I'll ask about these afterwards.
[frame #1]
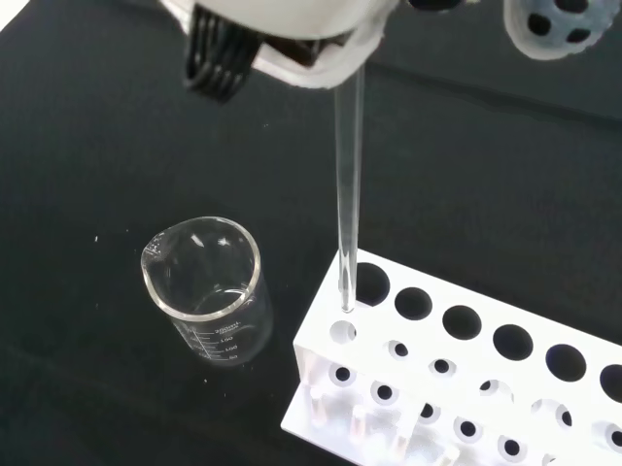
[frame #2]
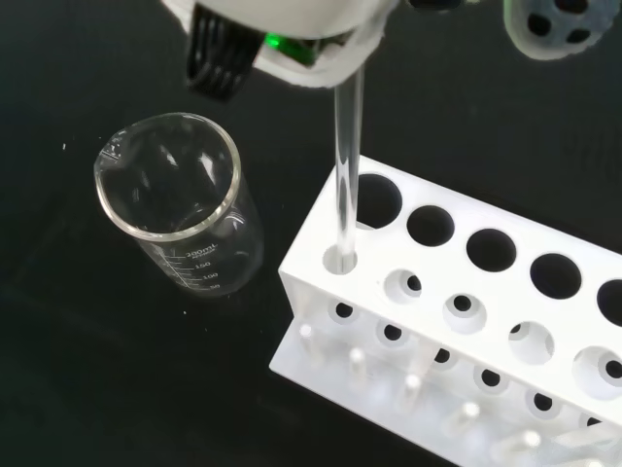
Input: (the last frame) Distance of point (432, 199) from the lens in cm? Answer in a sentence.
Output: That's 27.8 centimetres.
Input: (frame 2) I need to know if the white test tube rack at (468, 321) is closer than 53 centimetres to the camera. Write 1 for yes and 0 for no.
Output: 1
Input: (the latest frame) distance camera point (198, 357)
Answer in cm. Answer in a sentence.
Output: Its depth is about 34.2 centimetres.
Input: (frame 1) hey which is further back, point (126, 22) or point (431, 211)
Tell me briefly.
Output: Point (126, 22), by depth.
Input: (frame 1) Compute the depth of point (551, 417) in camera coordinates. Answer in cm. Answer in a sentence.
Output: That's 38.8 centimetres.
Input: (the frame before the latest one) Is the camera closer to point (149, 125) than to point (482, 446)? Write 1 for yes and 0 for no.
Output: 0
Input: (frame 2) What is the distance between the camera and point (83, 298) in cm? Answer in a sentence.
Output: That's 36.1 centimetres.
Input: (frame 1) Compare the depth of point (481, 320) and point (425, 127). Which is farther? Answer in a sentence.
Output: That's point (425, 127).
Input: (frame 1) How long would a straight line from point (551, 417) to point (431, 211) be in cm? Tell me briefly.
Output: About 17.2 centimetres, straight-line.
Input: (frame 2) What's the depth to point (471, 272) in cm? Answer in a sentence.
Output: Its depth is about 26.2 centimetres.
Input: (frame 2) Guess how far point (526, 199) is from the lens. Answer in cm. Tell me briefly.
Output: Looks like 36.7 centimetres.
